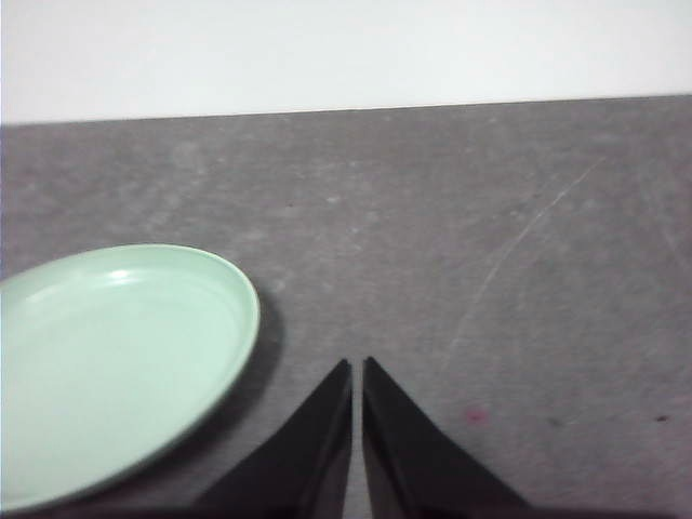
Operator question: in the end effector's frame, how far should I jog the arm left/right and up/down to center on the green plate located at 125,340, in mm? left 149, then down 92
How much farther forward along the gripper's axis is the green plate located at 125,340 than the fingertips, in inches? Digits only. 6.8
